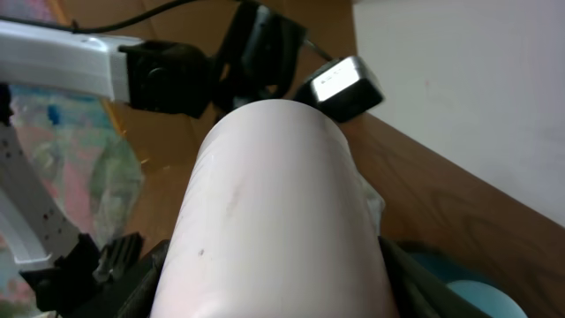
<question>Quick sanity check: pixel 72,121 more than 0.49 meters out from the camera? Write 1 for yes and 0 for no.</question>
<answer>1</answer>
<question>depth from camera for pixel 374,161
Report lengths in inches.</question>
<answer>Approximately 28.8 inches.</answer>
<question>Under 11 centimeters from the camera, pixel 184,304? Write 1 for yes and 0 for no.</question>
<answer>1</answer>
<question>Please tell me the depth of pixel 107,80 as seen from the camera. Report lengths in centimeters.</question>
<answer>Approximately 25.7 centimeters.</answer>
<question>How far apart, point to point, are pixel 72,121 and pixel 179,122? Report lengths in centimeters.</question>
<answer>Approximately 32.8 centimeters.</answer>
